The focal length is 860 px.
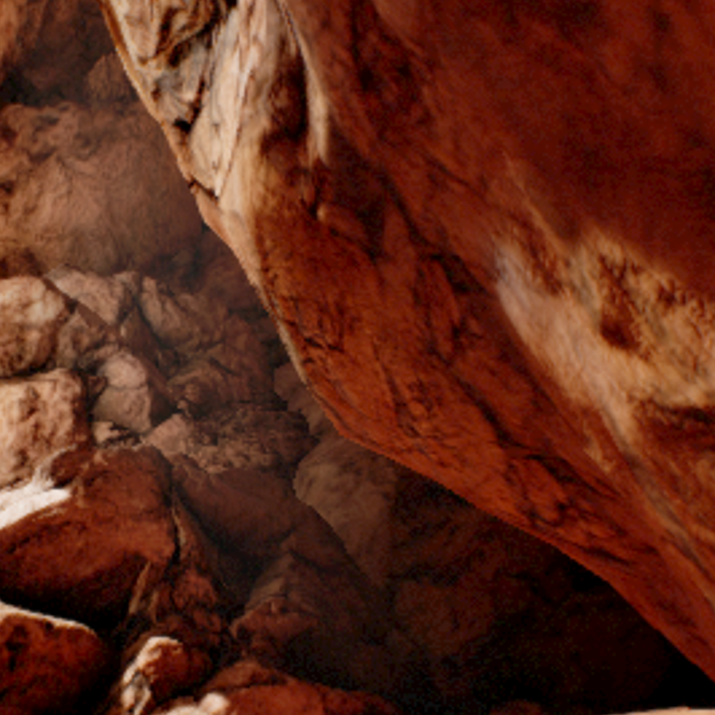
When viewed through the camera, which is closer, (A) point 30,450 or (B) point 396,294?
(B) point 396,294

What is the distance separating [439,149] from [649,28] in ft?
10.4

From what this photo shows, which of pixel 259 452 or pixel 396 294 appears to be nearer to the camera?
pixel 396 294

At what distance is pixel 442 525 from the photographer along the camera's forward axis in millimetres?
26598

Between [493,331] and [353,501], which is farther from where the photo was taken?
[353,501]

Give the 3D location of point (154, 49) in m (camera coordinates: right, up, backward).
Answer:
(-3.85, 5.69, -15.94)

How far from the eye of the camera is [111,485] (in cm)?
1970

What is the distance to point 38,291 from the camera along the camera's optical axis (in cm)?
3109

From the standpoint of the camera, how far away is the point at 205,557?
1998 centimetres

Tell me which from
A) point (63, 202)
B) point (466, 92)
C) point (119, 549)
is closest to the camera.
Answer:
point (466, 92)

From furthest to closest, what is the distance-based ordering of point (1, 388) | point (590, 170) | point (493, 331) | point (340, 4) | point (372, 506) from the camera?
point (1, 388), point (372, 506), point (493, 331), point (340, 4), point (590, 170)

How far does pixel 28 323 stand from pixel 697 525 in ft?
93.0

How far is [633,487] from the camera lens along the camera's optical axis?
7.92 m

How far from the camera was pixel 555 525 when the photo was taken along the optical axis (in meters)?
10.5

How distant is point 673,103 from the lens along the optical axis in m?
5.17

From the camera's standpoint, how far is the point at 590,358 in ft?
24.5

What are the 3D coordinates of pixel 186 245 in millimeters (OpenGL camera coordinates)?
(-9125, 5777, -44490)

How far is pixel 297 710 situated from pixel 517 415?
10.6 metres

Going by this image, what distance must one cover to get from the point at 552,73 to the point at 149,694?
49.6 feet

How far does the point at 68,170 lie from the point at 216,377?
11.9m

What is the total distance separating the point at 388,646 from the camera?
896 inches

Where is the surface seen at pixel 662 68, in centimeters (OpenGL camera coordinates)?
(152, 149, -503)

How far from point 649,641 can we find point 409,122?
1743 cm
